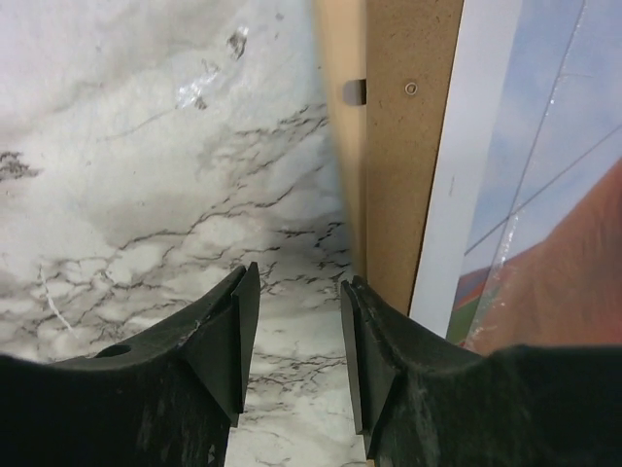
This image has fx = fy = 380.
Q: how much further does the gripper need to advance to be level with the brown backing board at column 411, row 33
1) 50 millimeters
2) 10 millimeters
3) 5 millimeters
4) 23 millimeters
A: 1) 50 millimeters
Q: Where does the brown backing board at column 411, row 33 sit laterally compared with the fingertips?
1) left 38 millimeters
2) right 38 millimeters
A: 2) right 38 millimeters
